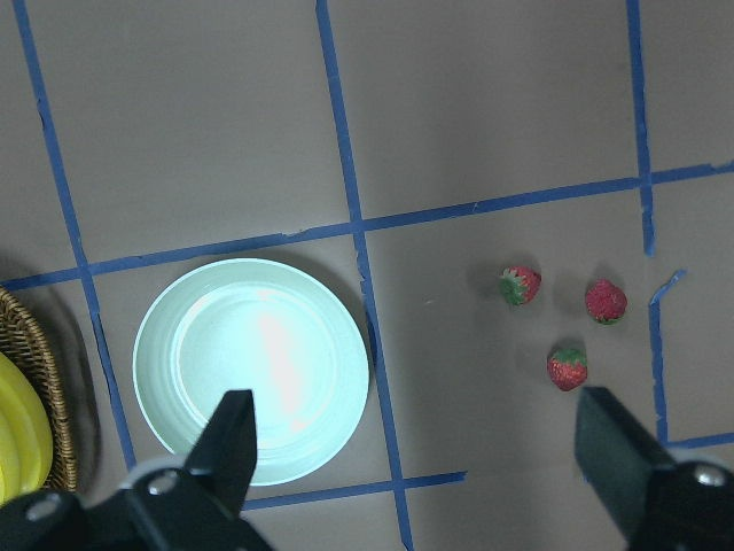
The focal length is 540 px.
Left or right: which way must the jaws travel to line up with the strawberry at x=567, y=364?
right
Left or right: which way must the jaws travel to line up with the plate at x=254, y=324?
left
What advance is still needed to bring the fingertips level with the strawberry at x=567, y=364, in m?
0.271 meters ahead.
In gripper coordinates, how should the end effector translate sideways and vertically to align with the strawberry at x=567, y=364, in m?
You'd move 0.139 meters to the right and 0.093 meters down.
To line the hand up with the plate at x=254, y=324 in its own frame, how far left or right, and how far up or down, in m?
In gripper coordinates, pointing the fingers straight at the plate at x=254, y=324 calls for a shift of 0.123 meters to the left and 0.066 meters down.
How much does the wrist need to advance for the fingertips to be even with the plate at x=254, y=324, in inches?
About 11.4 inches along the axis.
